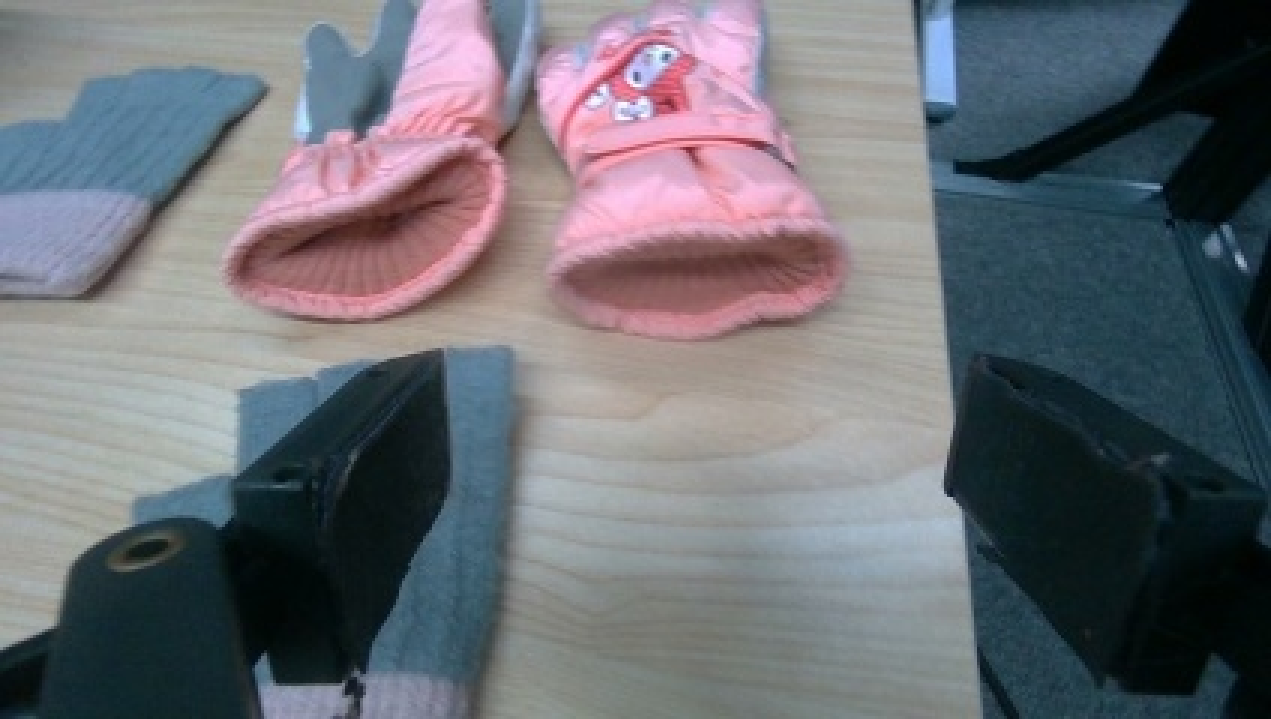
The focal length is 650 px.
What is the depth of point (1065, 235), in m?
1.092
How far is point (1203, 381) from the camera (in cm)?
91.7
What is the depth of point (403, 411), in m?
0.079
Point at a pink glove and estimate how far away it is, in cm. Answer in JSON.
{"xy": [373, 223], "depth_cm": 22.9}
